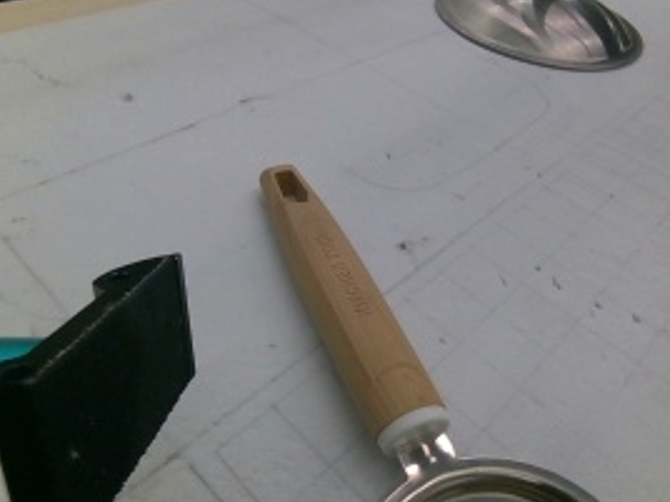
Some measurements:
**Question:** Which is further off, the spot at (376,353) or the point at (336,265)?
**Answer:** The point at (336,265)

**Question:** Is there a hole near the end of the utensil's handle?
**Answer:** Yes, there is a hole near the end of the handle.

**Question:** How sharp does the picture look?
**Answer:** Slightly soft and grainy

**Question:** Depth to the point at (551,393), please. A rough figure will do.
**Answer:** About 16 centimetres

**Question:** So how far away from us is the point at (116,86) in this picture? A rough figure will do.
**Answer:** About 27 centimetres

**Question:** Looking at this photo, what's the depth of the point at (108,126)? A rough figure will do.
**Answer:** About 25 centimetres

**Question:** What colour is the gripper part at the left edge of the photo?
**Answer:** Mostly black

